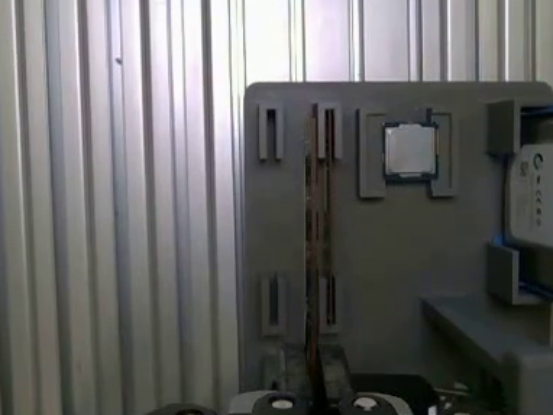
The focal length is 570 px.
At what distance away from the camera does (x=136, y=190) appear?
37.1 centimetres

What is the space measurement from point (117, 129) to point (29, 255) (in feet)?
0.328

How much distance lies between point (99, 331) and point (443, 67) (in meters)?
0.287

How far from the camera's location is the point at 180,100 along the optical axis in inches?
14.47

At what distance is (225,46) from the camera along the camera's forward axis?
36.6 centimetres

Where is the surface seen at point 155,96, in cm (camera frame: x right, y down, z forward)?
(-7.8, -7.2, 36.6)

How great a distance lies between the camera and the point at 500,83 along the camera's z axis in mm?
373

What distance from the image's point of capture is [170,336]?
381 mm

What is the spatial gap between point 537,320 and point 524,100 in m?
0.153

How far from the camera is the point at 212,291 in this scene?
1.249 ft

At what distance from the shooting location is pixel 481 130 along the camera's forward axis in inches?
14.67

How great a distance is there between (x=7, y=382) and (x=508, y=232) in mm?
342

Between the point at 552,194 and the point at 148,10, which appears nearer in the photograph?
the point at 552,194

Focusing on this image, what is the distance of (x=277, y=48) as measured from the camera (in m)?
0.368

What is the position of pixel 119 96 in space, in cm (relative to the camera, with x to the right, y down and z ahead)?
(-10.2, -7.2, 36.6)

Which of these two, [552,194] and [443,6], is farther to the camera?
[443,6]

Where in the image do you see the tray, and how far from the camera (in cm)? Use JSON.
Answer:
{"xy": [385, 294], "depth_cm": 38.0}

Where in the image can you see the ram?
(313, 250)
